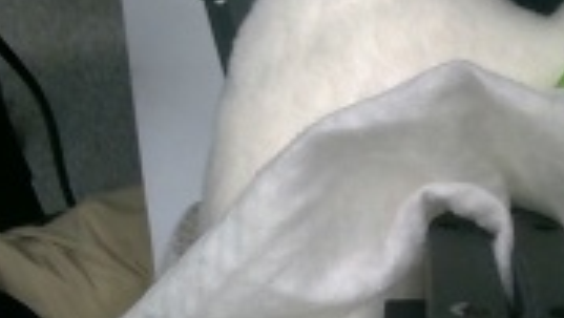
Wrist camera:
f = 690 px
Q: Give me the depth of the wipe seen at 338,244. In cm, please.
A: 9.7 cm
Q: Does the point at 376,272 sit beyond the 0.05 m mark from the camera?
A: yes
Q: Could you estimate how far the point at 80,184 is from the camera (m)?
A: 1.308 m
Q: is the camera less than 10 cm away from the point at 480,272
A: yes
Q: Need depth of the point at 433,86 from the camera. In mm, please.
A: 88 mm
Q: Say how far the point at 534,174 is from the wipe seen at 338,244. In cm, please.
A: 2.9 cm
